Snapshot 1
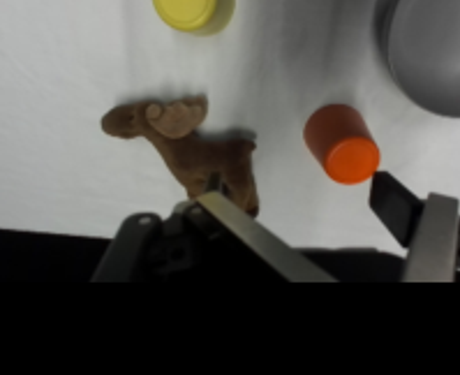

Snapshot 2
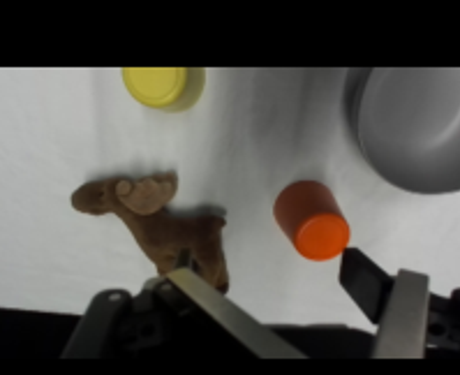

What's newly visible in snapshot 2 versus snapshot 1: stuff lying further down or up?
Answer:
up
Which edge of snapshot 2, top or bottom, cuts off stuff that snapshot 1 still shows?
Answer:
bottom
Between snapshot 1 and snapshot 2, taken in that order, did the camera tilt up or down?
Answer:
up
